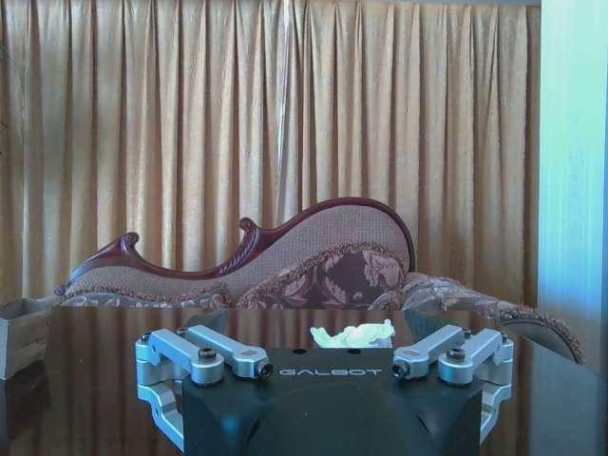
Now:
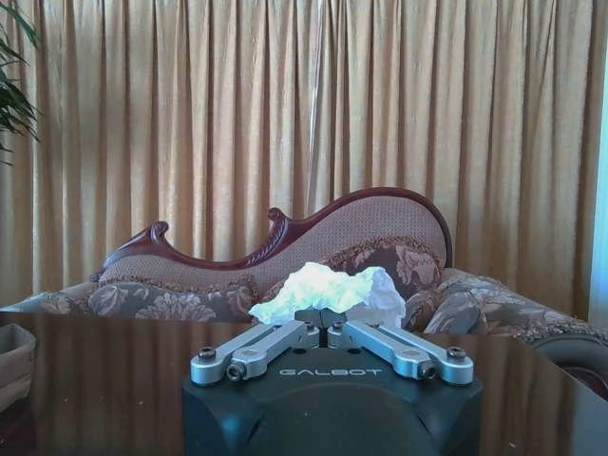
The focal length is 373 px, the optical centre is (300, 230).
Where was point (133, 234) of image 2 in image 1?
[100, 247]
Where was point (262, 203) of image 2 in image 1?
[232, 215]
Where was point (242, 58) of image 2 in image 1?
[212, 75]
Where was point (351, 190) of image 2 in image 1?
[318, 200]
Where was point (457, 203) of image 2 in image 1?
[418, 212]
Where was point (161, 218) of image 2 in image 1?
[129, 230]
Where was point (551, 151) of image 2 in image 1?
[499, 165]
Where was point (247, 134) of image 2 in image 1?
[217, 148]
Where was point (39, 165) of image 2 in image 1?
out of view
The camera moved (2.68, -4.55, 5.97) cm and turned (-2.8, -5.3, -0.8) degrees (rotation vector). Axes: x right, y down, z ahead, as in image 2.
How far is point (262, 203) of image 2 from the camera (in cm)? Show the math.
In image 1: (232, 215)
Lens distortion: small
Without the rotation = (232, 215) rotated by (2.8, 5.3, 0.8) degrees = (267, 196)
Shift in y = 196 - 203 = -7 px, too small to triangulate
Estimated depth ~ 226.1 cm
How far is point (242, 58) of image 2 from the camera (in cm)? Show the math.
In image 1: (212, 75)
Lens distortion: small
Without the rotation = (212, 75) rotated by (2.8, 5.3, 0.8) degrees = (249, 55)
Shift in x = 249 - 242 = 7 px, too small to triangulate
Estimated depth ~ 221.1 cm
